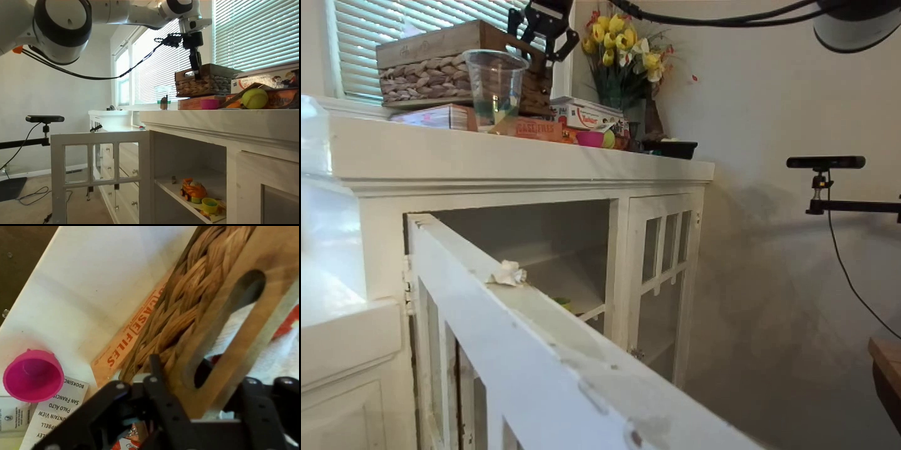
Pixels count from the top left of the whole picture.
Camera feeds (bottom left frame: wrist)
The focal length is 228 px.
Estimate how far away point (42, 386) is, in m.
0.268
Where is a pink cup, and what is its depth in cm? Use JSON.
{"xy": [34, 377], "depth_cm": 27.2}
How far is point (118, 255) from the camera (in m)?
0.245
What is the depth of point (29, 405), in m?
0.290
